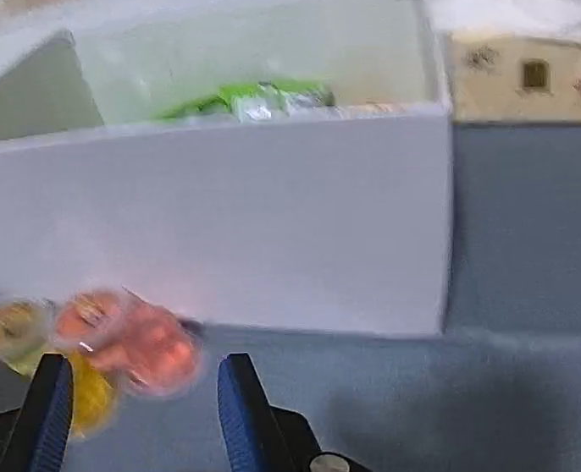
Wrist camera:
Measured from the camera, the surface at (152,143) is 19.8 centimetres away.
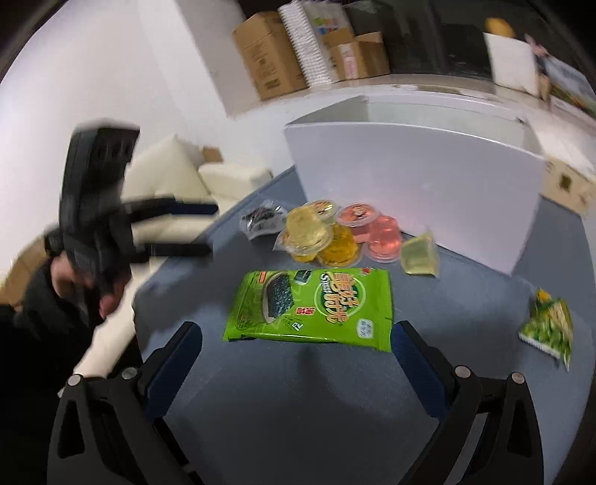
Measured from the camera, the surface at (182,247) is 14.1 centimetres away.
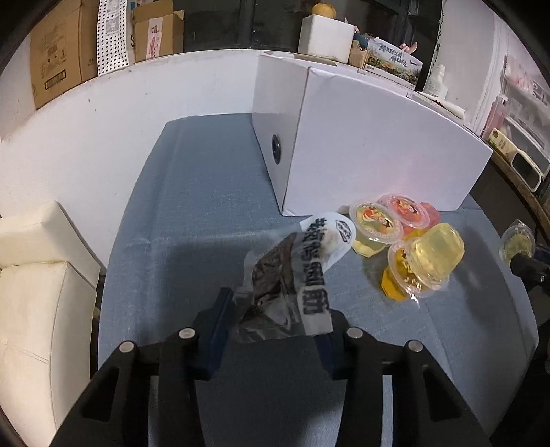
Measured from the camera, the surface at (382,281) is 14.3 centimetres away.
